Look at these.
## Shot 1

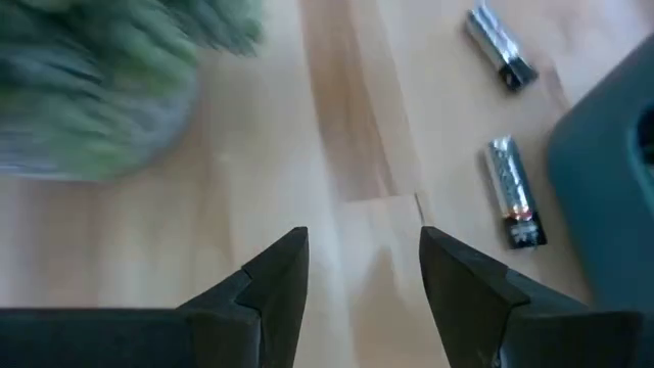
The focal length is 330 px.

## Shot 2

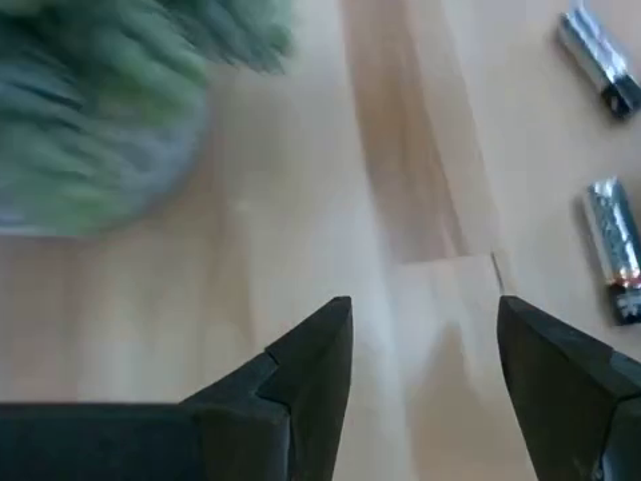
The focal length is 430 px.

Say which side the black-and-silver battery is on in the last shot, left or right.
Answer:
right
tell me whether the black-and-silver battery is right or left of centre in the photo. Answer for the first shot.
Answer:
right
